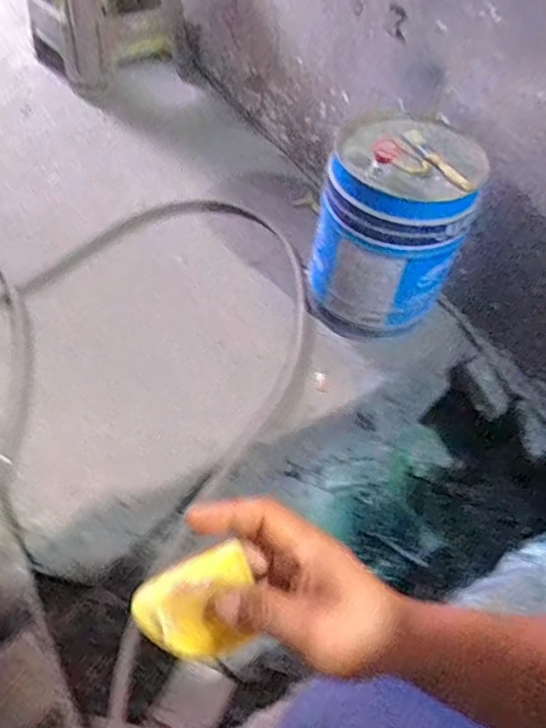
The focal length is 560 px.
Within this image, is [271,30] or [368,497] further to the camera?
[271,30]

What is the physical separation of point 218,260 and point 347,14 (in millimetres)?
632

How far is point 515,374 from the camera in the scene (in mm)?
1191

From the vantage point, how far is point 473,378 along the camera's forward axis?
4.035 feet

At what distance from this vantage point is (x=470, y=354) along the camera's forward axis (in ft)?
4.05

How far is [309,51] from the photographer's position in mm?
1423

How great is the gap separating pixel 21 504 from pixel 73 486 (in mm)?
82

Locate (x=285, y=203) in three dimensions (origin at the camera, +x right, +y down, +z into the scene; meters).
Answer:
(0.033, -0.428, 1.506)

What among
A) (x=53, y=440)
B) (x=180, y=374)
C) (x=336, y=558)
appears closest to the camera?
(x=336, y=558)

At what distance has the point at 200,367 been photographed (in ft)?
3.56

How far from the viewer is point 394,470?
49.89 inches

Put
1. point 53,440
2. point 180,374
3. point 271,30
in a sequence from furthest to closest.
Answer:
point 271,30, point 180,374, point 53,440

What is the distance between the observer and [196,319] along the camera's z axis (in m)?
1.17

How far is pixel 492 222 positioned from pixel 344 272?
0.898ft

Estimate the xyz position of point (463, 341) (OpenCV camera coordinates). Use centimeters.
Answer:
(41.6, -4.9, 122.7)

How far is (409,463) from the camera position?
1289 mm

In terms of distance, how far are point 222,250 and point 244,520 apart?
1054mm

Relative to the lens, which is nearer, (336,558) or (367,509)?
(336,558)

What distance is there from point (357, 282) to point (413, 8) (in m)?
0.53

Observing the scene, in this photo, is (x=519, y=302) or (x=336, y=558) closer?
(x=336, y=558)

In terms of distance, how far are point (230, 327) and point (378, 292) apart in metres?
0.30

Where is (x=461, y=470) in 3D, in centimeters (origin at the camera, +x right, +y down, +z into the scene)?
(41.9, 23.7, 125.3)

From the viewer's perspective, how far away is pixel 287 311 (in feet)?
3.97
